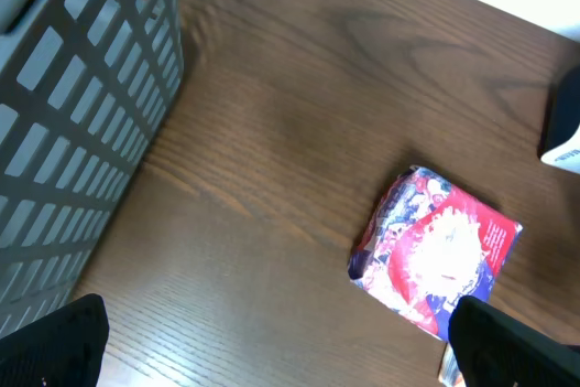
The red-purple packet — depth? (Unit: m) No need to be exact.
0.32
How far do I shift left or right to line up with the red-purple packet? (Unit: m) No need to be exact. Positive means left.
-0.14
